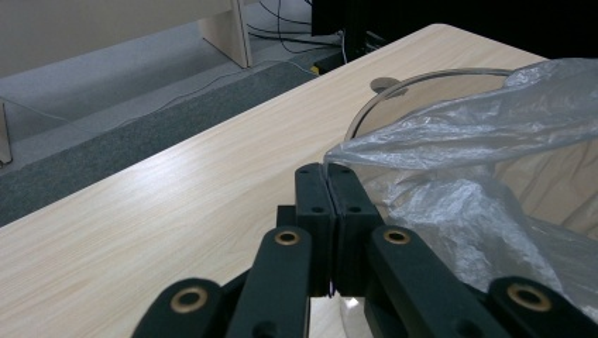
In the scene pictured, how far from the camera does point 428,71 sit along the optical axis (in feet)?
1.552

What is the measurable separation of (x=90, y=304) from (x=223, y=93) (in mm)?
1449

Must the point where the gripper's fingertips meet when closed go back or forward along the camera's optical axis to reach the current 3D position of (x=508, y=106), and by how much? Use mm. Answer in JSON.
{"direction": "forward", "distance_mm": 48}

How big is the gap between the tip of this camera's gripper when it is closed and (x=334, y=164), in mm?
11

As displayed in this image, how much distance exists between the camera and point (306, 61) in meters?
1.777

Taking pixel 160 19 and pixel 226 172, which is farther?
pixel 160 19

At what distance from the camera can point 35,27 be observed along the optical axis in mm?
1097

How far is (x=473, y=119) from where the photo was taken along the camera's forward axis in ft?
0.522

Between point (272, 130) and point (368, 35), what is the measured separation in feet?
4.778

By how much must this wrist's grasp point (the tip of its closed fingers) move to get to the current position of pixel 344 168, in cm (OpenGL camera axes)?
(0.8, 0.8, 0.0)

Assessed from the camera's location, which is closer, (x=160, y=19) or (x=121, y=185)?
(x=121, y=185)

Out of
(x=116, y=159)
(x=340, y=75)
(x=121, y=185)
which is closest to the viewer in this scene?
(x=121, y=185)

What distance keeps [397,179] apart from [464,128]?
5.0 centimetres

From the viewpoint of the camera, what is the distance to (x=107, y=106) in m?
1.546

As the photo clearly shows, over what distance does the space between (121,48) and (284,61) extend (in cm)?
108.4

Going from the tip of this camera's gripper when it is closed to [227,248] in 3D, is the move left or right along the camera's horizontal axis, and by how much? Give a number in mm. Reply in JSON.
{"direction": "left", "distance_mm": 74}

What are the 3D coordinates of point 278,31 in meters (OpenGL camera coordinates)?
(-0.132, 0.905, -2.003)

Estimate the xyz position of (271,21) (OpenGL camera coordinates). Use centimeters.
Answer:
(-18.7, 101.8, -210.1)

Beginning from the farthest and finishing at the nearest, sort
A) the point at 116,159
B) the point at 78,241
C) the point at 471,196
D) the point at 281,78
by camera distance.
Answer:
the point at 281,78 > the point at 116,159 > the point at 78,241 > the point at 471,196

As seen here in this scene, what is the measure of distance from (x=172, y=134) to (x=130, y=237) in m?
1.188

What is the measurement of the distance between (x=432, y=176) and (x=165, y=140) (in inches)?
54.70

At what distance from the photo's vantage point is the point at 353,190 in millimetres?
91

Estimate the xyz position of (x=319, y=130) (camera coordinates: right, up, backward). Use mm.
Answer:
(26, 50, -387)

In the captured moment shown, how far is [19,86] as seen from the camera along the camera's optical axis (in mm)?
1683

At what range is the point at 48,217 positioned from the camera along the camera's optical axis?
0.309 metres

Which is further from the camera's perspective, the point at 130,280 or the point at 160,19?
the point at 160,19

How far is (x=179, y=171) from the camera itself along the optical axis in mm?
347
